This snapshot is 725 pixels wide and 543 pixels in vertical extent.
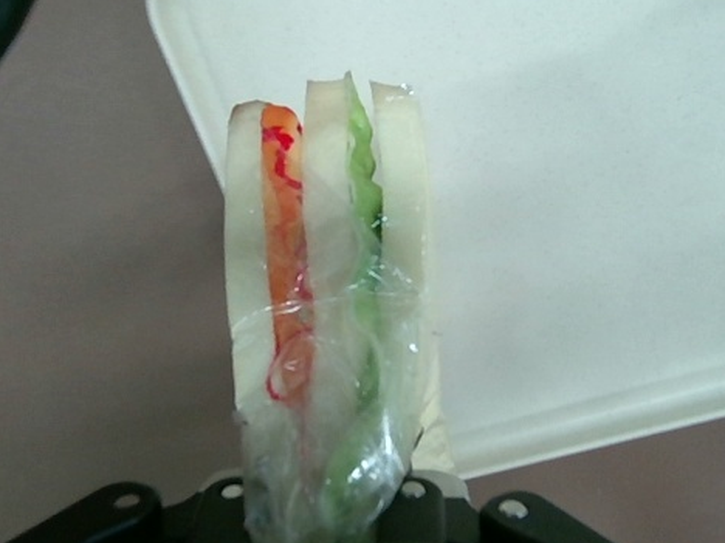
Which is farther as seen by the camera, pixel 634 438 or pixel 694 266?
pixel 634 438

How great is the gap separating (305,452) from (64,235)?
21.3cm

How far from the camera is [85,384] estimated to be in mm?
312

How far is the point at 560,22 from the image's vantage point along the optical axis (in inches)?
8.85

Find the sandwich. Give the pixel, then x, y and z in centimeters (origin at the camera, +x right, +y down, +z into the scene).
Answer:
(322,336), at (-0.8, 1.4, 13.1)

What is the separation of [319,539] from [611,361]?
198mm

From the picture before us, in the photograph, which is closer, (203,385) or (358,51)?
(358,51)

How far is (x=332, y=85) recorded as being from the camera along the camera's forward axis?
16.6 cm

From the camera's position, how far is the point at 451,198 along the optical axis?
0.253 meters

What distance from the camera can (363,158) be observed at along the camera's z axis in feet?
0.499

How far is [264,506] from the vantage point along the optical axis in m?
0.112

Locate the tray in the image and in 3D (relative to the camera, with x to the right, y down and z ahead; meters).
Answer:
(643, 150), at (0.115, -0.049, 0.237)

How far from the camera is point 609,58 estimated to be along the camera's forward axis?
22.7cm

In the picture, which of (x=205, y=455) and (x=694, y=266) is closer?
(x=694, y=266)

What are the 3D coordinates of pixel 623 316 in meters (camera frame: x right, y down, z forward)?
(0.117, 0.020, 0.262)

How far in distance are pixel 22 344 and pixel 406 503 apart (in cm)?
26.3

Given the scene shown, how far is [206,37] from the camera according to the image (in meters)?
0.242

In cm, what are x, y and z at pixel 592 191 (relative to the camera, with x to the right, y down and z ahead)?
(9.7, -3.4, 24.5)

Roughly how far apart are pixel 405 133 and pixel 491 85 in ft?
0.315
